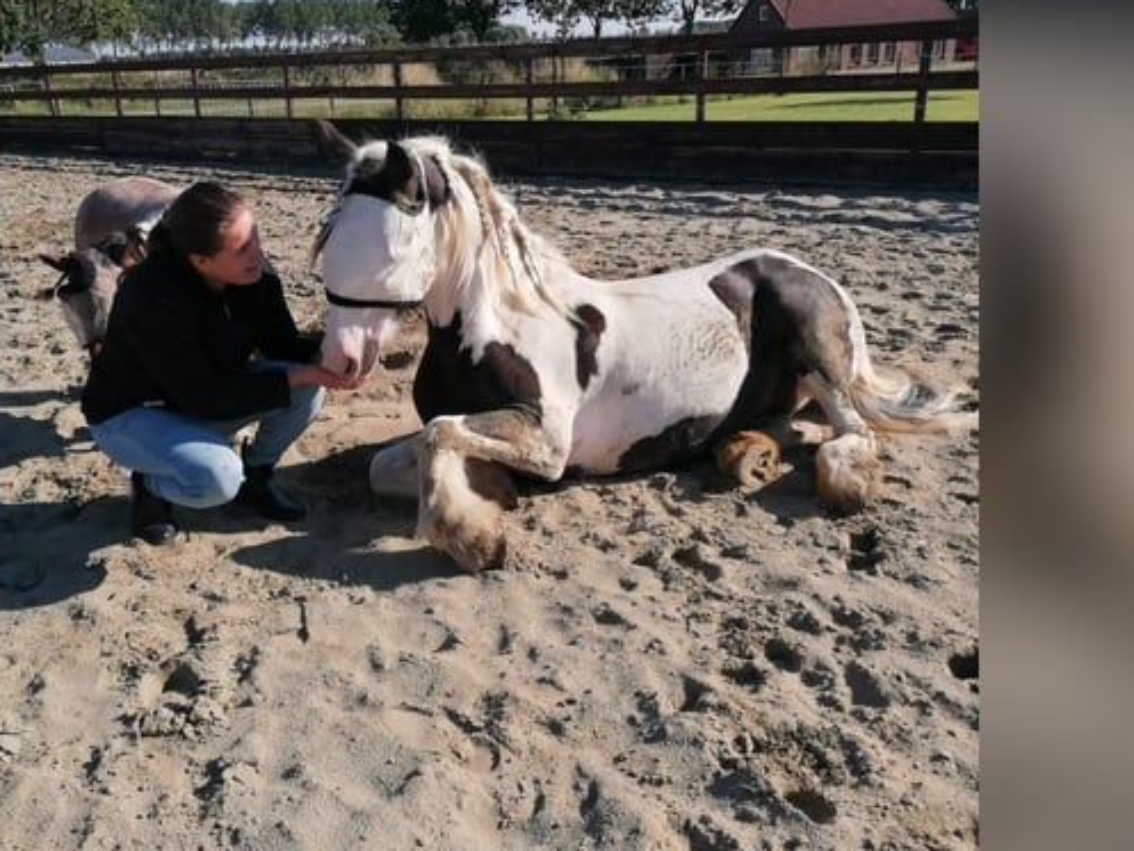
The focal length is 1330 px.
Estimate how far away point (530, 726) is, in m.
3.132
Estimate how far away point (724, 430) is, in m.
4.019
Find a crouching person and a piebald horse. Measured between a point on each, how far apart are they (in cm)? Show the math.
Crouching person: pixel (201, 370), depth ≈ 369.0 cm
Piebald horse: pixel (578, 350), depth ≈ 385.0 cm
Offset across the image ≈ 105.8 cm
Depth offset = 385.0 − 369.0 = 16.0 cm
Straight-line distance = √(offset across the image² + depth offset²) = √(105.8² + 16.0²) = 107.0 cm
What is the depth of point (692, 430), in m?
3.959
